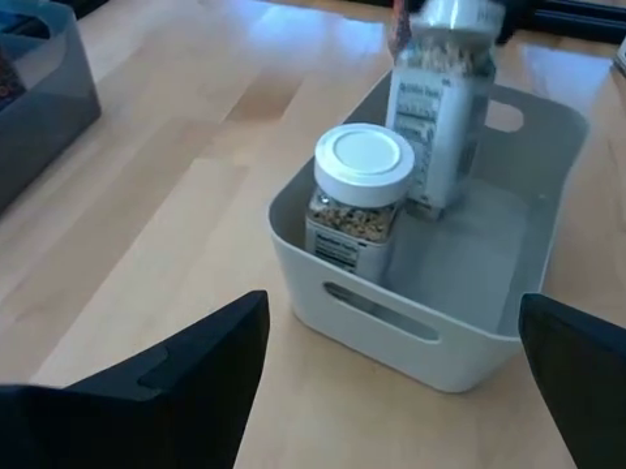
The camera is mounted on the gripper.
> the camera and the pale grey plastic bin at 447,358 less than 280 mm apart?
Yep
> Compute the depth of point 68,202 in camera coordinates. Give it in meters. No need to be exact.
Depth: 0.32 m.
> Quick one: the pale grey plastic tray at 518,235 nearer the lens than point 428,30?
Nope
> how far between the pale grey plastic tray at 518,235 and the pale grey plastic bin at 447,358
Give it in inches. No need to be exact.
They're about 6 in apart.
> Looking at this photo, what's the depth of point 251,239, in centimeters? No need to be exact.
30 cm, roughly.
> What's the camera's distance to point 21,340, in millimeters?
Estimated at 252 mm.
